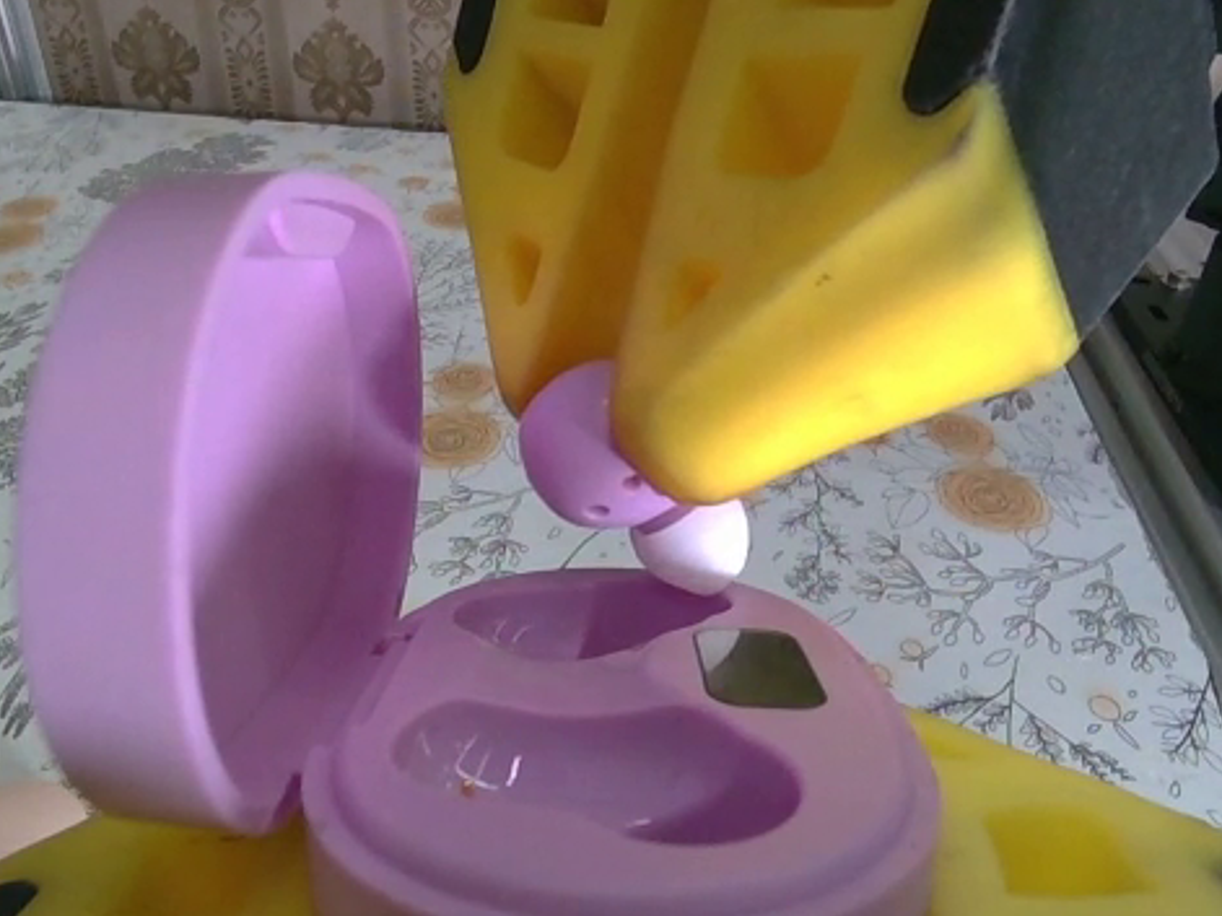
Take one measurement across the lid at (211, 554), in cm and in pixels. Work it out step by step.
True size ≈ 3.6 cm
Endpoints: (188, 821), (244, 177)
Size in pixels = √((244 − 188)² + (821 − 177)²) = 646 px
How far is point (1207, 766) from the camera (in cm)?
27.2
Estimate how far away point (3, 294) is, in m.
0.47
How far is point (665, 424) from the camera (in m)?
0.08
